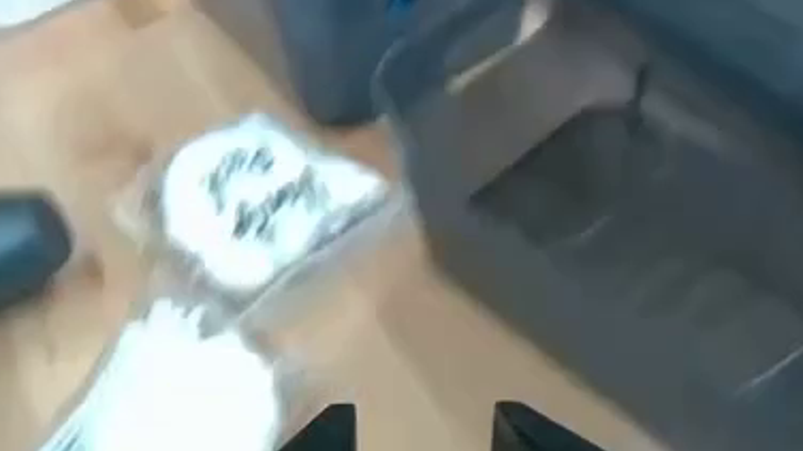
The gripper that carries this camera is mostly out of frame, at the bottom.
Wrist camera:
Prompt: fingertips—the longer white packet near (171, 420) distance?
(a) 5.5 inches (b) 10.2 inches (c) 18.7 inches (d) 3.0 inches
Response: a

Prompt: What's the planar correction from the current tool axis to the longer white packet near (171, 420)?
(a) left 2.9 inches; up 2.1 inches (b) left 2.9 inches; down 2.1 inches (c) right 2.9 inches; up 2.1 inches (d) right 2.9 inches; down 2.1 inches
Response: b

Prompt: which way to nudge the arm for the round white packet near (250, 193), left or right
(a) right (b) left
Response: b

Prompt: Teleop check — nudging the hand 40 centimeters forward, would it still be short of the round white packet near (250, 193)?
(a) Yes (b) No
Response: b

